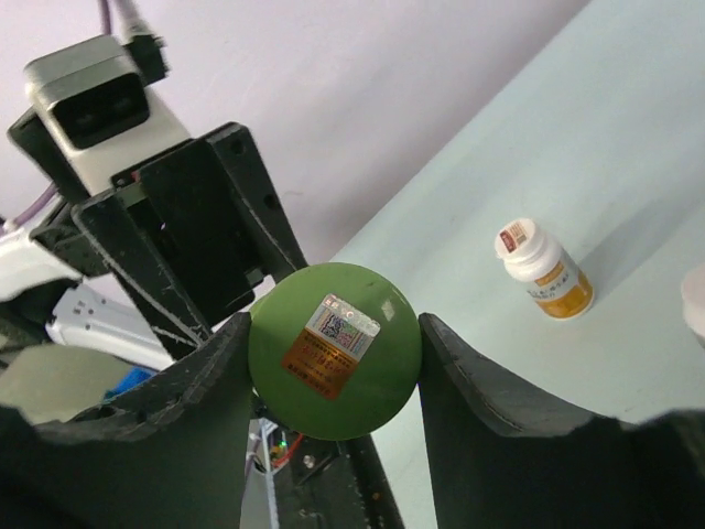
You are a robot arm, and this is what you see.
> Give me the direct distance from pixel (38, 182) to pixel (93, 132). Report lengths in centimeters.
61.4 centimeters
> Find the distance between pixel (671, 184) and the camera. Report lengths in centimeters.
45.6 centimeters
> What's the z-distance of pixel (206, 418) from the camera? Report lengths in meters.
0.081 meters
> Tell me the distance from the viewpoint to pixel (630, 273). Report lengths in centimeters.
43.1 centimeters
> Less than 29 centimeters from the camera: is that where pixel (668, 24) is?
nope
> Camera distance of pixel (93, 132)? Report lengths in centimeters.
22.0 centimeters
